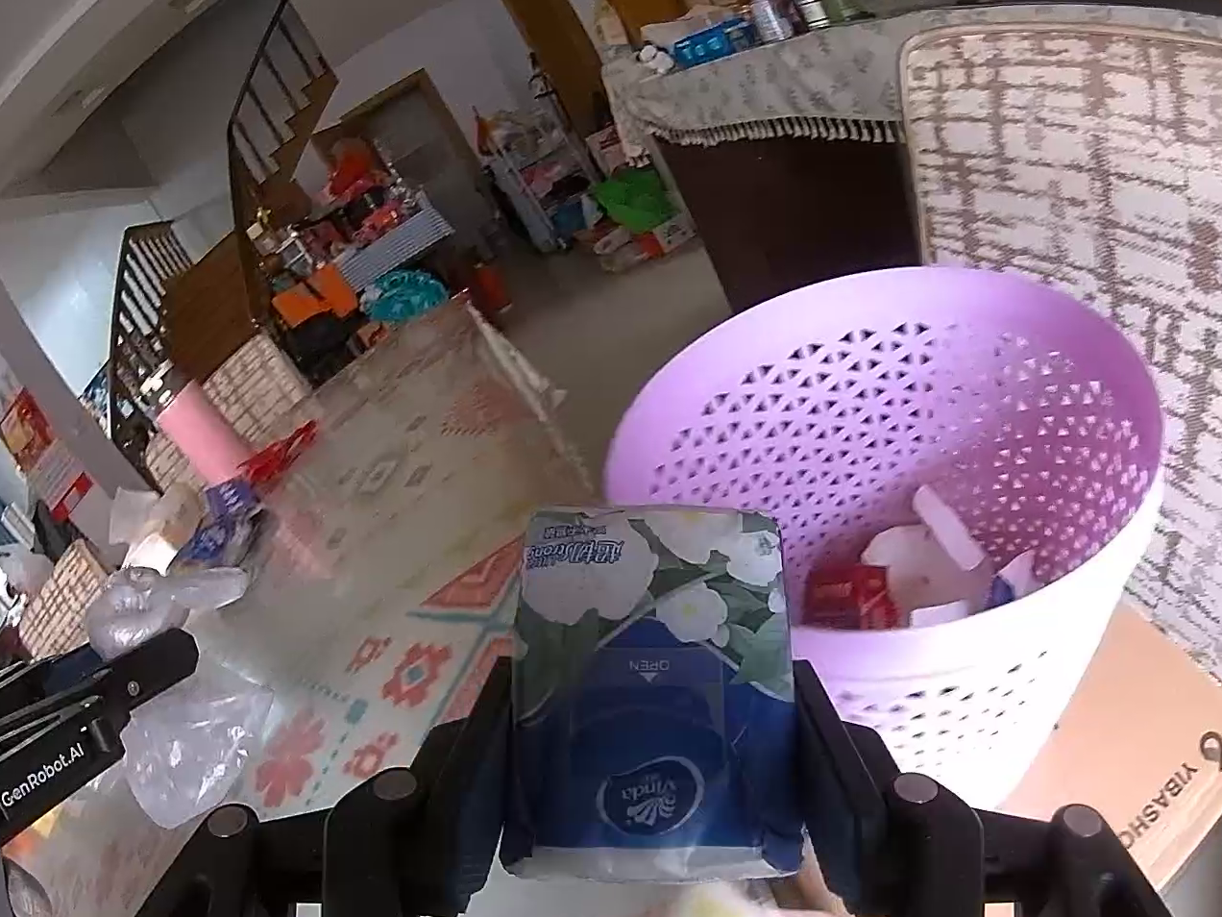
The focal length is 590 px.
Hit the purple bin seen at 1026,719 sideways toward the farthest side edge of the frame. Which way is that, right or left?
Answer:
Left
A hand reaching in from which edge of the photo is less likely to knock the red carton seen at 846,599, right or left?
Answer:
Left
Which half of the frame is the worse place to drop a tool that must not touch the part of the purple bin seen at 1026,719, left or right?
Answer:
Right
